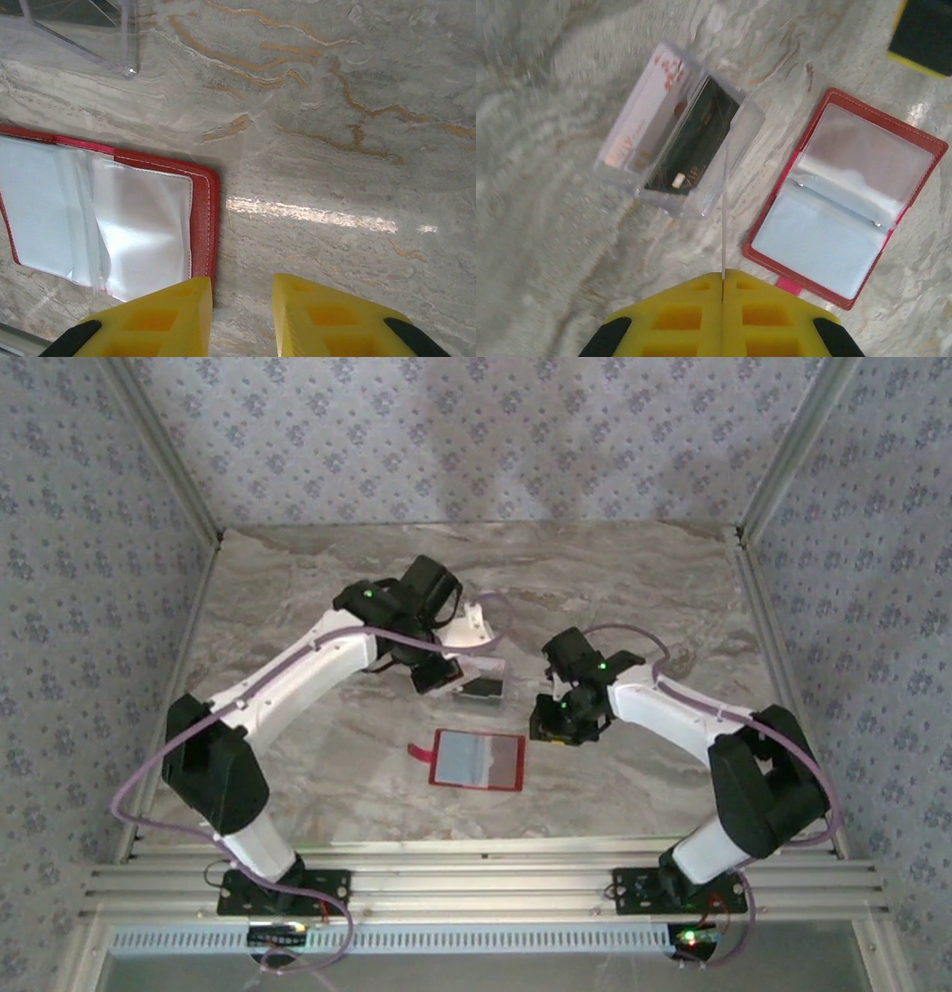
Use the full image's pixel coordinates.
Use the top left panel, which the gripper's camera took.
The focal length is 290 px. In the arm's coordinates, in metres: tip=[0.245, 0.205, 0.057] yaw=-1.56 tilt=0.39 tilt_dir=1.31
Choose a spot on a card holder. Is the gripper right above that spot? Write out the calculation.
Card holder: pixel (205, 208)
Spot straight below the gripper: (277, 225)
Error right in the picture ≈ -0.033 m
Error up in the picture ≈ 0.005 m
Picture right, in the arm's axes = (cos(yaw), sin(yaw)) = (cos(-1.56), sin(-1.56)) = (0.011, -1.000)
Picture up, in the arm's axes = (-sin(yaw), cos(yaw)) = (1.000, 0.011)
Move = error right * picture right + error up * picture up = -0.033 * (0.011, -1.000) + 0.005 * (1.000, 0.011) = (0.005, 0.033) m
Goal = tip + move = (0.245, 0.205) + (0.005, 0.033) = (0.250, 0.238) m
Distance to move = sqrt(0.005^2 + 0.033^2) = 0.033 m
Lined up (within 0.02 m)? 0.033 >= 0.02, so no
